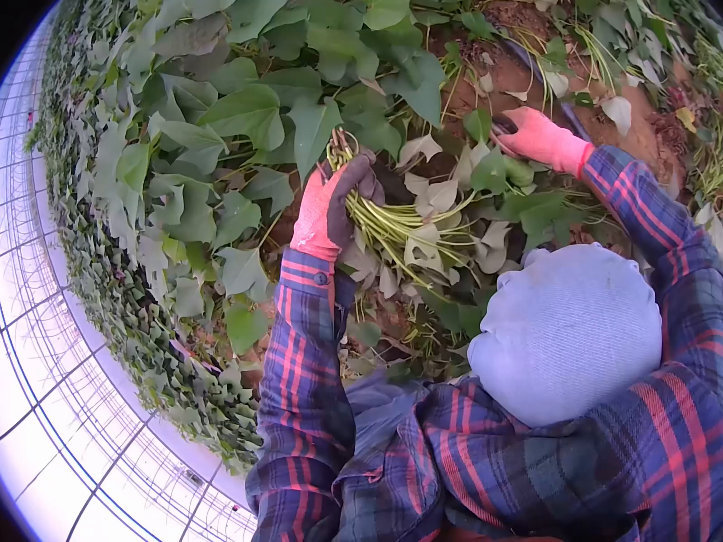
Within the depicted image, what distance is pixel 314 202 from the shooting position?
28.7 cm

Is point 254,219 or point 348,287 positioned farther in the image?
point 348,287

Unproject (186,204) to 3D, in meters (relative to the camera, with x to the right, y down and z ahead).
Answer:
(-0.221, -0.085, 0.296)

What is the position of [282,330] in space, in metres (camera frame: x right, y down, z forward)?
(-0.091, 0.067, 0.308)

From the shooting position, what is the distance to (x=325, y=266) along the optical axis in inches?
12.48

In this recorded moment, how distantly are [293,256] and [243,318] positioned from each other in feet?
0.696

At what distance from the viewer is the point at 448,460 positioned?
0.132 m

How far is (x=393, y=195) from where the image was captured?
407mm

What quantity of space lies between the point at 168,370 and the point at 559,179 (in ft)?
5.017

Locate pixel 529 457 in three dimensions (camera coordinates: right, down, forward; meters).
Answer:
(0.077, 0.088, 0.091)

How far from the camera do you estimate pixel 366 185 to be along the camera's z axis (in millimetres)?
294

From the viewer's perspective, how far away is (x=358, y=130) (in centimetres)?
31.5

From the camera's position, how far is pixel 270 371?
297 mm

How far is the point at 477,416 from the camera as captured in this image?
0.160m

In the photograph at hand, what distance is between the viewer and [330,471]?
0.223 metres

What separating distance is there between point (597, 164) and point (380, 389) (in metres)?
0.551

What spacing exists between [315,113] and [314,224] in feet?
0.440

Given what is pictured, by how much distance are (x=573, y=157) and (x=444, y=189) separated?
0.178m

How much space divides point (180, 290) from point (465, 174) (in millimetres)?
565
